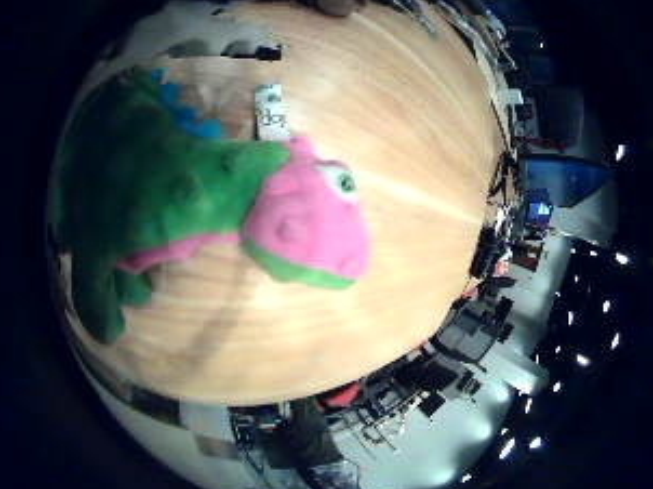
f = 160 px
* **farthest of the spot at (245, 89) and the spot at (334, 94):** The spot at (334, 94)
* **straight-line distance the spot at (403, 280) to the spot at (334, 94):** 21.0 cm
* **farthest of the spot at (472, 148) and the spot at (221, 325):** The spot at (472, 148)
* **the spot at (409, 228) depth value:** 16.5 cm
* **the spot at (403, 280) camera range:** 19.4 cm
* **distance camera to the spot at (314, 295):** 14.3 cm
